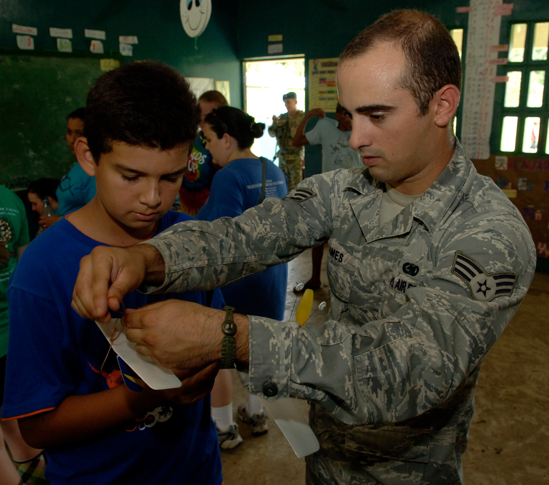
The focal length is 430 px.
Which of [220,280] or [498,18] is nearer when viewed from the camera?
[220,280]

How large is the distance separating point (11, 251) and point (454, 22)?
512 centimetres

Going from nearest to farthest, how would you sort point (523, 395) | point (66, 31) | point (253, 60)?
point (523, 395)
point (66, 31)
point (253, 60)

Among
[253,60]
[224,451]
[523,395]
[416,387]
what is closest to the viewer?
[416,387]

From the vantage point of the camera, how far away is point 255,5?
6.64 meters

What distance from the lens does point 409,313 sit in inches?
29.2

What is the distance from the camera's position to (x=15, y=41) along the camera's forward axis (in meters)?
3.99

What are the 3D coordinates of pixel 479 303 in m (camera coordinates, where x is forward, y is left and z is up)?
(0.72, -0.35, -0.10)

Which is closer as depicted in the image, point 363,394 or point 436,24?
point 363,394

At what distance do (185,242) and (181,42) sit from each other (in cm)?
583

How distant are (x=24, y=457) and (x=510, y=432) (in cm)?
257

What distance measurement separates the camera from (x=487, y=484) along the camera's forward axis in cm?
211

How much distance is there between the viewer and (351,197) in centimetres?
120

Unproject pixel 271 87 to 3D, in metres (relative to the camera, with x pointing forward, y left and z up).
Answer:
(7.87, 0.05, 2.87)

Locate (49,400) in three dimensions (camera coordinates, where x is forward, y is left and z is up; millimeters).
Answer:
(847, 447, -314)

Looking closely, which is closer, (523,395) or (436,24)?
(436,24)

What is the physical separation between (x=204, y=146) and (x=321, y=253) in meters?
2.01

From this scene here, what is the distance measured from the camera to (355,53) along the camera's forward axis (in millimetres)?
953

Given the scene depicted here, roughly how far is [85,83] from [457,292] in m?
4.89

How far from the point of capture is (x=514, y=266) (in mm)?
784

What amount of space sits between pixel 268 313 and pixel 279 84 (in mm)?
6520

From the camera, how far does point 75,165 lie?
2555 mm

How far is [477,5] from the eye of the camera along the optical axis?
4742mm
